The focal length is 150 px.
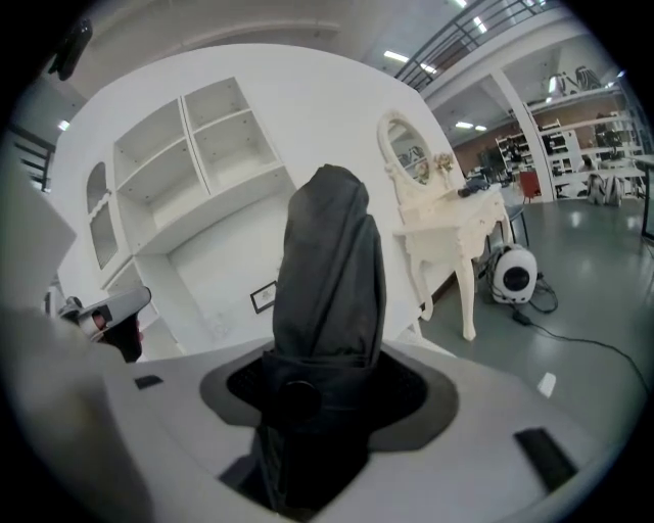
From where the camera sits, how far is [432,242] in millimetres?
751

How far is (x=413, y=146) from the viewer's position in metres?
1.053

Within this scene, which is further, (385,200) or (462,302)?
(385,200)

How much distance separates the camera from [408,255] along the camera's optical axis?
104.6 centimetres

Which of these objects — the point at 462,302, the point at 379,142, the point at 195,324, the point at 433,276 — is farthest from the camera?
the point at 433,276

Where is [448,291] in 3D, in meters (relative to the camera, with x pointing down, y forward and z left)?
(0.267, 1.184, -1.075)

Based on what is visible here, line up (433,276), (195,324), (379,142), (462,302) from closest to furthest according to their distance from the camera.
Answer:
(195,324), (462,302), (379,142), (433,276)

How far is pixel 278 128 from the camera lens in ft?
2.238

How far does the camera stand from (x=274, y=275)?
761 millimetres

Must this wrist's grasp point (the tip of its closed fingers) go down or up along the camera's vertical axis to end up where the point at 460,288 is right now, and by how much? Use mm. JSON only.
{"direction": "down", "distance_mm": 90}

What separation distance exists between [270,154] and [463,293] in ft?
3.781

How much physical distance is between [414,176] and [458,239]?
0.829 meters

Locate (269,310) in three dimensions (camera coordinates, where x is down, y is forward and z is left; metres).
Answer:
(0.223, 0.672, 0.278)

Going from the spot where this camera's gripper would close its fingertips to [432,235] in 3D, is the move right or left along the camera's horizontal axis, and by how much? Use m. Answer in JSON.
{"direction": "right", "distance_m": 0.558}

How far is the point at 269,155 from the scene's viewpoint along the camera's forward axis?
0.548 m

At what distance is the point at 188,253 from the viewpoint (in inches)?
23.91

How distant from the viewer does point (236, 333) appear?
61.7cm

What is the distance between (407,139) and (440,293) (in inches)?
54.07

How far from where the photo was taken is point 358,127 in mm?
847

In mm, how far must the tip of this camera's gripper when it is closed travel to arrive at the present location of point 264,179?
612

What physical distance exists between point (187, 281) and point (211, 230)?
28.7 cm

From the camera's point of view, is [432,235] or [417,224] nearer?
[432,235]

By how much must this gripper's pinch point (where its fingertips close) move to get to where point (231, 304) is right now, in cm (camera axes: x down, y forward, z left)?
(16.5, 58.7, 49.1)

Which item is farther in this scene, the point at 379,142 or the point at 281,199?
the point at 379,142

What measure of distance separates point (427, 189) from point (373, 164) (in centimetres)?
48.9

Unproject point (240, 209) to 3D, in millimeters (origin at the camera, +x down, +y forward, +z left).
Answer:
(-259, 680, 438)

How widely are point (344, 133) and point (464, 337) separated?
151.5 cm
